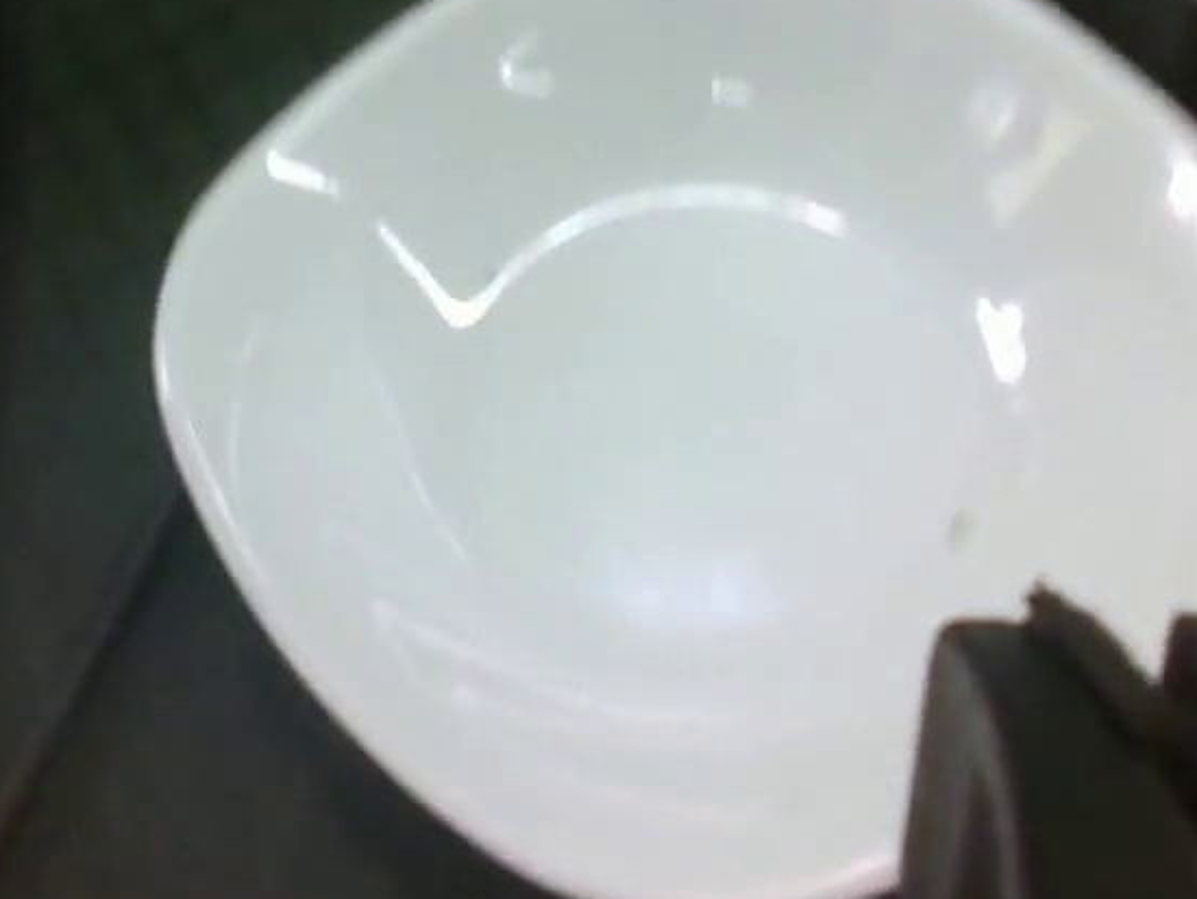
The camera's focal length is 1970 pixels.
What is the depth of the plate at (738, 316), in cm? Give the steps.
Physical size ≈ 12.5 cm
Edges: (327, 706), (1126, 64)
Size in pixels = √((1126 - 327)² + (706 - 64)²) = 1025 px
Depth = focal length · physical size / size in pixels = 1970 · 12.5 / 1025 = 24.0 cm
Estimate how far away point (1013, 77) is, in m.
0.25
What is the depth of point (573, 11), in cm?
26.5
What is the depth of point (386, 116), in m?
0.26
